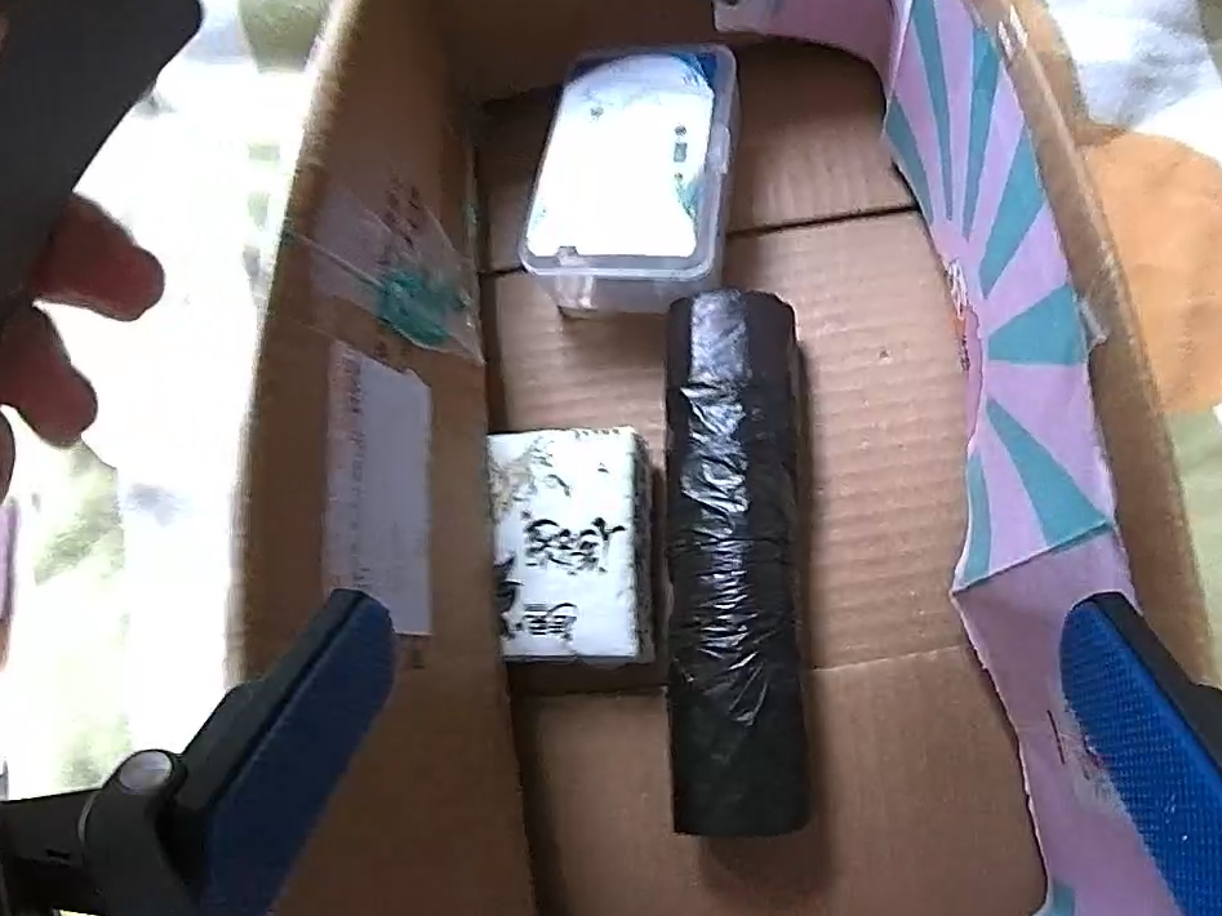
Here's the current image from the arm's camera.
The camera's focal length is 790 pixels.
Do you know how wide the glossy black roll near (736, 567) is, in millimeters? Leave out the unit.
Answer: 33
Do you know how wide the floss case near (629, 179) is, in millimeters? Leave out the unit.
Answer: 60
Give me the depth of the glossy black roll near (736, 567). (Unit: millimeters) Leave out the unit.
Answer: 197
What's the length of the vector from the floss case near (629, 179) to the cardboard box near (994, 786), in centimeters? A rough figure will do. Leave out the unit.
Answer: 20
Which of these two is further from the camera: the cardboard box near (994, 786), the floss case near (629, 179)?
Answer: floss case
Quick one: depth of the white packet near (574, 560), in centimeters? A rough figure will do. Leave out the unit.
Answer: 20
